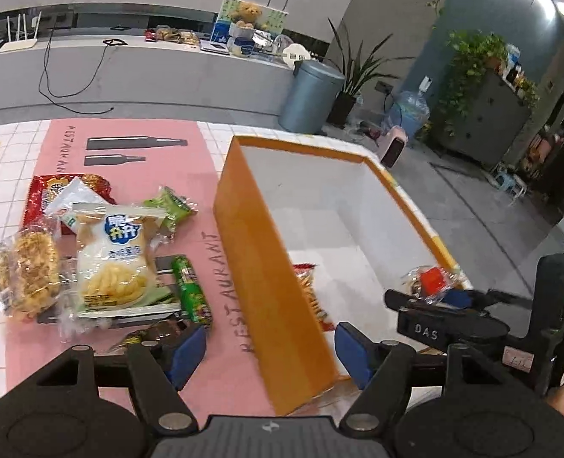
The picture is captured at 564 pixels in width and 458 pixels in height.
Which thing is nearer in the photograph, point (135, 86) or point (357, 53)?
point (135, 86)

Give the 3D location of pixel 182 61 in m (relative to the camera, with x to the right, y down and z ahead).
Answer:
(-0.455, -0.800, 1.304)

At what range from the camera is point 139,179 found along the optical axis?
1.361 ft

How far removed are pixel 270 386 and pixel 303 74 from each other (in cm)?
151.6

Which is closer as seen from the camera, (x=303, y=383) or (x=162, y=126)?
(x=303, y=383)

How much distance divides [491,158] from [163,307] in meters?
3.452

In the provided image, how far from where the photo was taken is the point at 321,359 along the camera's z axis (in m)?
0.202

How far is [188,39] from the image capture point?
1378 millimetres

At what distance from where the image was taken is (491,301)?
240 millimetres

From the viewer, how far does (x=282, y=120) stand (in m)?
1.674

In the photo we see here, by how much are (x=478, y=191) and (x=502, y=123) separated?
0.812 meters

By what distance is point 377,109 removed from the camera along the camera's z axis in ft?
7.444

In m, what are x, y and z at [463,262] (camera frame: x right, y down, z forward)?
(0.910, 0.151, 1.409)

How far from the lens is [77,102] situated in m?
1.208

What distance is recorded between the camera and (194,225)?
38.9 cm

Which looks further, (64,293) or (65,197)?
(65,197)

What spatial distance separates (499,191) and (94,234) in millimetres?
3493

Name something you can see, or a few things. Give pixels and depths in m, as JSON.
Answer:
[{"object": "pink mat", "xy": [222, 378], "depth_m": 0.267}]
